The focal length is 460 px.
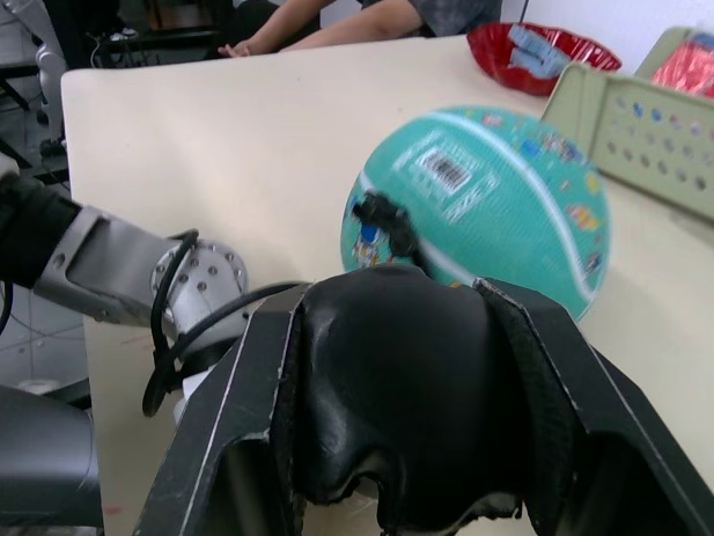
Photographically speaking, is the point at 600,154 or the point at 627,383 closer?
the point at 627,383

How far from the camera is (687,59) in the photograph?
58.3 centimetres

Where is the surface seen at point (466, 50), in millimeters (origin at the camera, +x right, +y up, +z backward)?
(202, 398, -818)

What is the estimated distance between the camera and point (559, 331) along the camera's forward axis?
0.221ft

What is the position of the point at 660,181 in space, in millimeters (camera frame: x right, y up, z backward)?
(330, 94, -486)

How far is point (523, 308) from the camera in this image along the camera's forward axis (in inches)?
2.86

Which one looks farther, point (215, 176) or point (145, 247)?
point (215, 176)

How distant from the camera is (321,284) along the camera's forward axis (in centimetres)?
8.4

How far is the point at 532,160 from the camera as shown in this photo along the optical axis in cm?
25.0

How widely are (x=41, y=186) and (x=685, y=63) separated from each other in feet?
2.397

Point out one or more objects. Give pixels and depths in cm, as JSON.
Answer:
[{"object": "black handle", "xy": [398, 389], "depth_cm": 6.6}]

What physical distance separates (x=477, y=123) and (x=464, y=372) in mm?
231

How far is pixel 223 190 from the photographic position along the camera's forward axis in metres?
0.462

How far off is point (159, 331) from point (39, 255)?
0.078 metres

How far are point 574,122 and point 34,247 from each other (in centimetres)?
54.0

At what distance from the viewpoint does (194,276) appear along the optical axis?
0.265 m

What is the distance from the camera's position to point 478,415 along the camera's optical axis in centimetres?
6.6

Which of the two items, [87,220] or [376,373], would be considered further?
[87,220]
